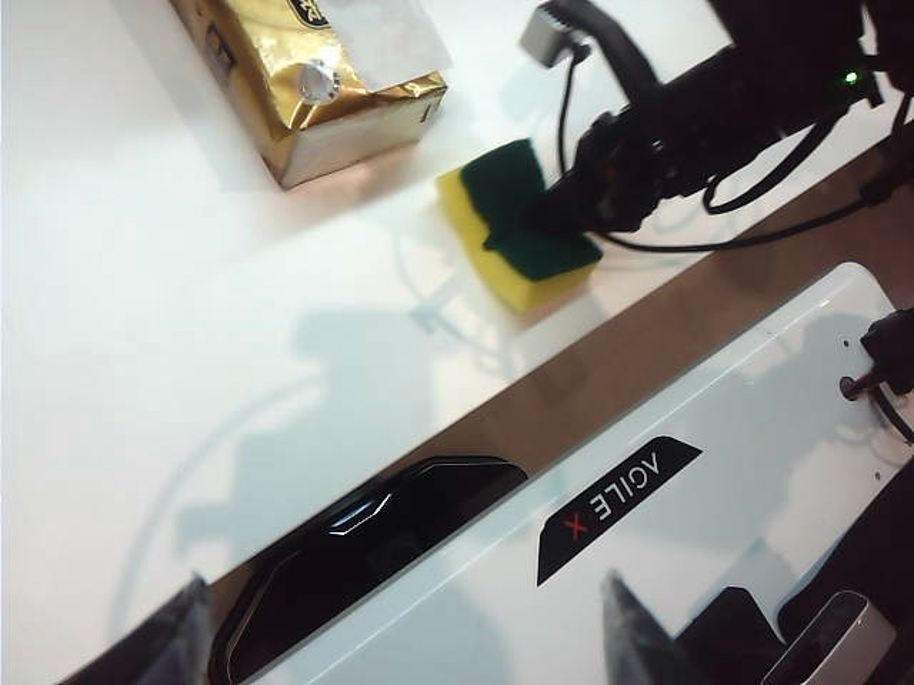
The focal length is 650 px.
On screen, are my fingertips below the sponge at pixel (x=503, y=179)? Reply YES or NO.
YES
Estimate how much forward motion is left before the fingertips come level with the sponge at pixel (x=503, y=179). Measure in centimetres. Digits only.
34.5
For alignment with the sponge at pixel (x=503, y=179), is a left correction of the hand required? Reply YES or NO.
NO
